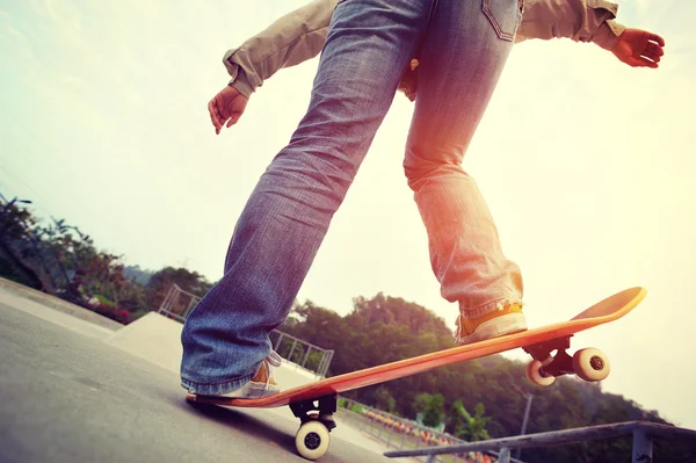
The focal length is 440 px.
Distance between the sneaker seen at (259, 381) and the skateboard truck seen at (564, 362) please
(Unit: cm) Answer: 49.8
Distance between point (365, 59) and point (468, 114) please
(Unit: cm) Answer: 21.5
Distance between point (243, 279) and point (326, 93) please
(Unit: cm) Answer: 32.7
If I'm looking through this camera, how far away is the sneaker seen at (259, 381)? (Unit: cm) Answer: 69.5
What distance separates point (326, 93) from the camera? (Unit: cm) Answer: 71.4
